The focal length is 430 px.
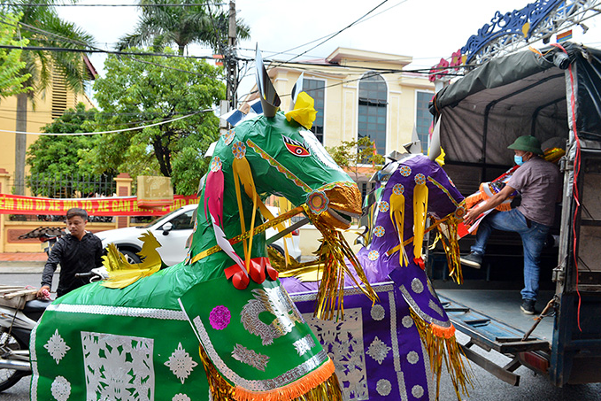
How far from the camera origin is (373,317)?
2.85 metres

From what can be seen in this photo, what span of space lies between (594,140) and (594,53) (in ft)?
2.01

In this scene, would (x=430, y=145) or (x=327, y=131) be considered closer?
(x=430, y=145)

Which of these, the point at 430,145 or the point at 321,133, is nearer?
the point at 430,145

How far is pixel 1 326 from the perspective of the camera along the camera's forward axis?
3.35 m

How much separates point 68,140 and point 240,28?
921 cm

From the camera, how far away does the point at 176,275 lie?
194 cm

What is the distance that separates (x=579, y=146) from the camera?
9.17 feet

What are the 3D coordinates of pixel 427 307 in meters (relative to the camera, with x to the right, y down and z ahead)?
(0.85, 0.72, 2.90)

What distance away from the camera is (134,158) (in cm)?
1376

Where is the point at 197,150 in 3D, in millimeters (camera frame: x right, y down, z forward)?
(-3021, -1484, 12741)

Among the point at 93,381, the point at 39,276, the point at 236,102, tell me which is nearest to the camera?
the point at 93,381

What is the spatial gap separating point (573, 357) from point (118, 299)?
281 centimetres

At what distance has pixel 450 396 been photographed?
12.6 ft

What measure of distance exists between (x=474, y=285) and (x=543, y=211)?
1300 mm

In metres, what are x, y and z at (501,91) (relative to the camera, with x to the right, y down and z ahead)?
(2.14, -1.16, 4.62)

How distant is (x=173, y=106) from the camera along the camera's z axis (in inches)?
515

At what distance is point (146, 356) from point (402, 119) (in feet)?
65.8

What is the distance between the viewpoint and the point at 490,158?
5.18 m

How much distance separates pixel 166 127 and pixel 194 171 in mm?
1939

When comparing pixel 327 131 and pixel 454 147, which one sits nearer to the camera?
pixel 454 147

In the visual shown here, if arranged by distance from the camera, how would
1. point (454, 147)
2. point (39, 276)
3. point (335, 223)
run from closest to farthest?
point (335, 223) → point (454, 147) → point (39, 276)

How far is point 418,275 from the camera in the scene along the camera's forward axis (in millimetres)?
2984
